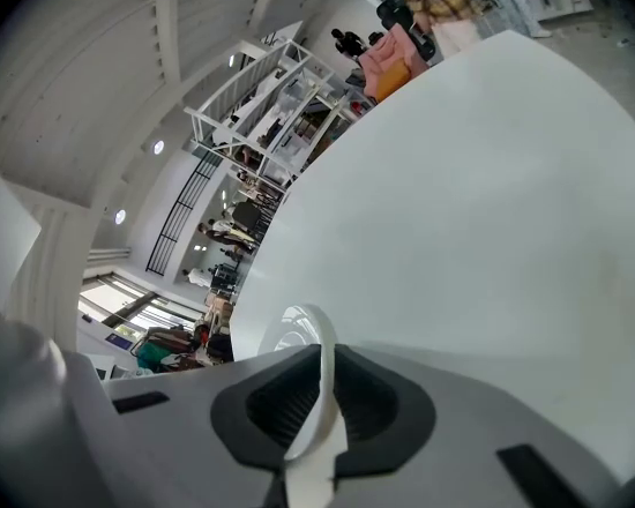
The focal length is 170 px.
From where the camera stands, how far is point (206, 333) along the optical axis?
2.361 meters

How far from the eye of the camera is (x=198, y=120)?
1.485 metres

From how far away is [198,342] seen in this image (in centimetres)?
240.1

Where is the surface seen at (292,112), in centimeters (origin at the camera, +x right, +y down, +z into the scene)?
(-33.5, -184.5, 190.8)

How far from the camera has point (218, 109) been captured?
5.470ft

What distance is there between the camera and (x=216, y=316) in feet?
8.726

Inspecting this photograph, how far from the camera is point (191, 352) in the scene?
222.6cm

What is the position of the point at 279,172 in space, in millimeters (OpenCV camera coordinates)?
(-491, -1059, 2129)

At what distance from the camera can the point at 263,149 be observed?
1662 mm

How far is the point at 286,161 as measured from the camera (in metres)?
1.902

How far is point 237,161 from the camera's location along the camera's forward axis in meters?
2.081
